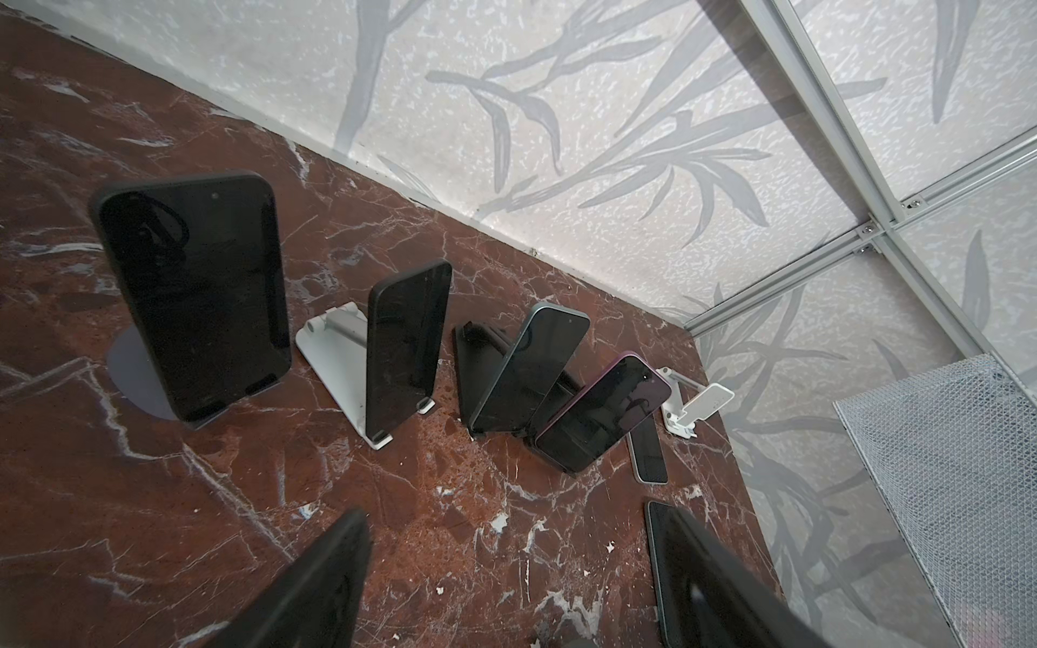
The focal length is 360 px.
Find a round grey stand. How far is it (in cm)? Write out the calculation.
Position in the image: (131, 372)
Endpoints: (116, 337), (151, 415)
Size in the image = √((151 - 116)² + (415 - 337)²) = 85 px
True size ≈ 5.8 cm
Depth = focal length · true size / size in the image = 360 · 5.8 / 85 = 24.6 cm
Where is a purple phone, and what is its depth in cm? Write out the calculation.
Position in the image: (628, 392)
Endpoints: (552, 459), (652, 369)
Size in the image = √((652 - 552)² + (459 - 369)²) = 135 px
True size ≈ 14.7 cm
Depth = focal length · true size / size in the image = 360 · 14.7 / 135 = 39.2 cm
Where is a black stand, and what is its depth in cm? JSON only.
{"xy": [480, 343], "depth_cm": 44.2}
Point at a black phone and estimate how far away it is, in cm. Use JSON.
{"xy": [189, 233], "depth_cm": 17.7}
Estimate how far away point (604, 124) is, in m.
0.484
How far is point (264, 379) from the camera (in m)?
0.264
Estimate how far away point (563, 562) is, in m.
0.383
